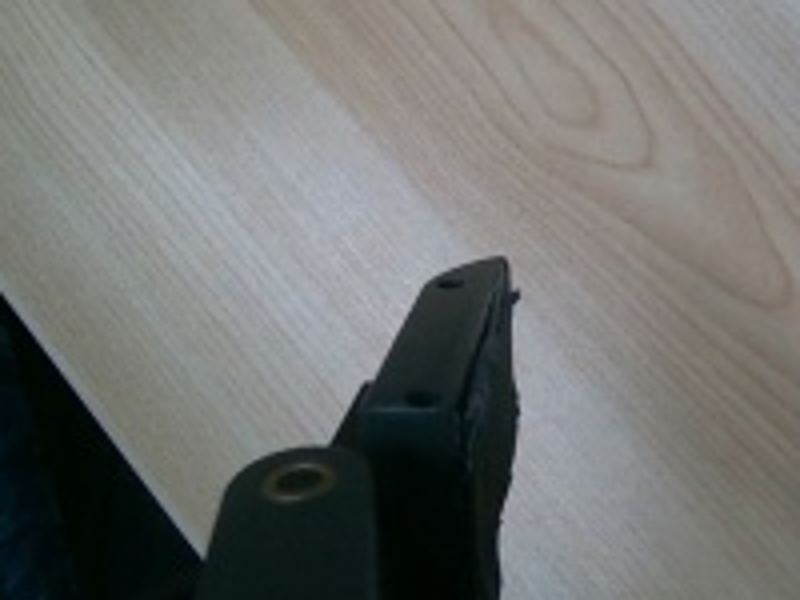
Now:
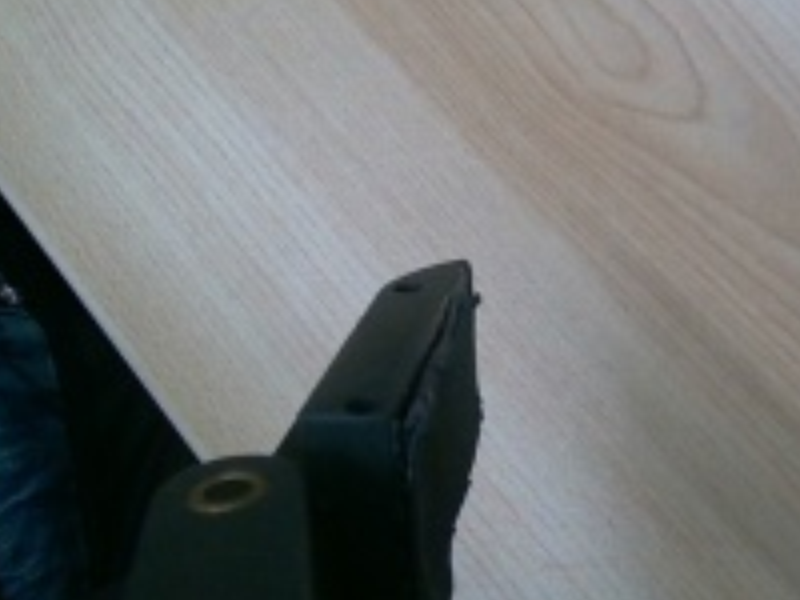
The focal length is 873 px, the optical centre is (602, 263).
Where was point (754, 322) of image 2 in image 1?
[702, 377]
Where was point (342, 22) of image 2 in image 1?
[289, 64]
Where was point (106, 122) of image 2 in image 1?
[59, 167]
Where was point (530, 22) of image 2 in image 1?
[478, 65]
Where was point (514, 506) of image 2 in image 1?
hidden
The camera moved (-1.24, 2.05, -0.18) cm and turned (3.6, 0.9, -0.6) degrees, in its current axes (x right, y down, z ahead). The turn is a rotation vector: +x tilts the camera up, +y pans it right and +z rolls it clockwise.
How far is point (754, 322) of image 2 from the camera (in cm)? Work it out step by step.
In image 1: (702, 377)
Lens distortion: small
Corrected for the turn = (702, 377) rotated by (-3.6, -0.9, 0.6) degrees = (688, 434)
Shift in y = 434 - 322 = 112 px
Pixels from centre = 434 - 263 = 171 px
Depth = (focal length * move down - pixels from centre * move ahead) / shift = (873 * 2.05 - 171 * (-0.18)) / 112 = (1789.65 - (-30.78)) / 112 = 1820.43 / 112 = 16.3 cm
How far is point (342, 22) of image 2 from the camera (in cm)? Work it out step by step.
In image 1: (289, 64)
Lens distortion: small
Corrected for the turn = (289, 64) rotated by (-3.6, -0.9, 0.6) degrees = (279, 117)
Shift in y = 117 - 22 = 95 px
Pixels from centre = 117 - 263 = -146 px
Depth = (focal length * move down - pixels from centre * move ahead) / shift = (873 * 2.05 - (-146) * (-0.18)) / 95 = (1789.65 - 26.28) / 95 = 1763.37 / 95 = 18.6 cm
